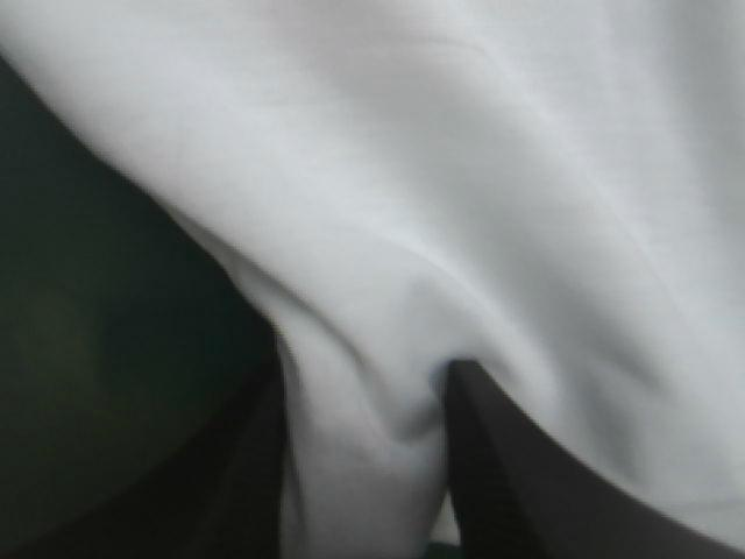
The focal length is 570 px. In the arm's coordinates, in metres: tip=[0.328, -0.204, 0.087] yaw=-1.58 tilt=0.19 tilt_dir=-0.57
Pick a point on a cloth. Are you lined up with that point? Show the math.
Cloth: pixel (431, 183)
Where the gripper would land: (374, 400)
Gap right in the image ≈ 0.014 m
Gap up in the image ≈ 0.045 m
Image right, in the arm's axes = (cos(yaw), sin(yaw)) = (cos(-1.58), sin(-1.58)) = (-0.009, -1.000)
Image up, in the arm's axes = (-sin(yaw), cos(yaw)) = (1.000, -0.009)
Move = gap right × image right + gap up × image up = 0.014 × (-0.009, -1.000) + 0.045 × (1.000, -0.009) = (0.045, -0.014) m
Target = tip + move = (0.328, -0.204) + (0.045, -0.014) = (0.373, -0.218) m
Distance to move = √(0.045² + (-0.014)²) = 0.047 m
Lined up (within 0.02 m)? 0.047 ≥ 0.02, so no
